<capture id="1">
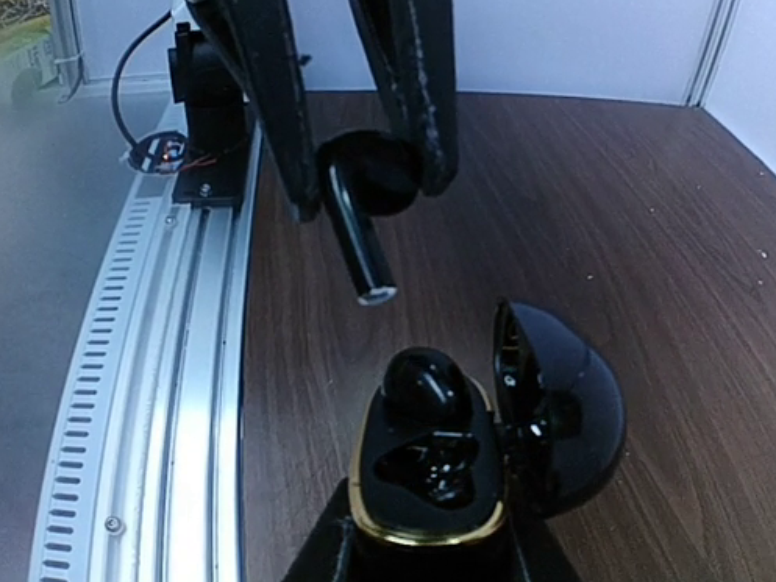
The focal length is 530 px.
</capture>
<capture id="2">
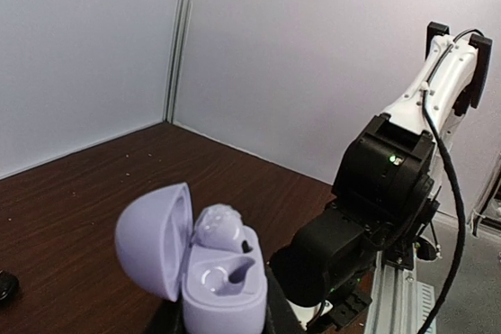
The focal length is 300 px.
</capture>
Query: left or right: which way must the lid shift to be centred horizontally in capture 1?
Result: Left.
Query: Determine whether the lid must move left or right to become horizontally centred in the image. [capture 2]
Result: Right.
